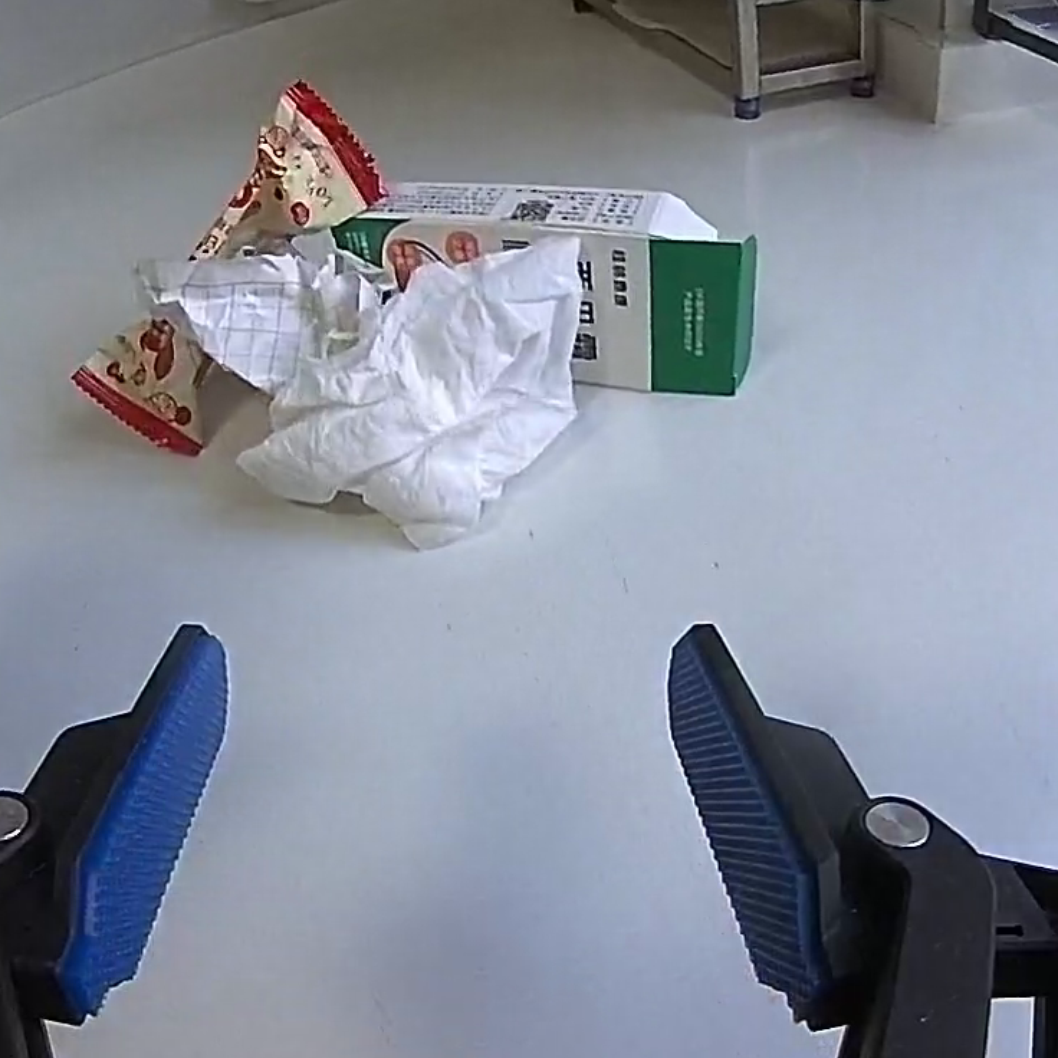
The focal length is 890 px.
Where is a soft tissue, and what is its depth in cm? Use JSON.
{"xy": [421, 400], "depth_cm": 22.3}
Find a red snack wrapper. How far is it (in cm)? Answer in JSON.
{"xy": [309, 178], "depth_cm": 25.3}
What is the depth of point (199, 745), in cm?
10.5
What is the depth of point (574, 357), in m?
0.260
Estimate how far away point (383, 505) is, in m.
0.227
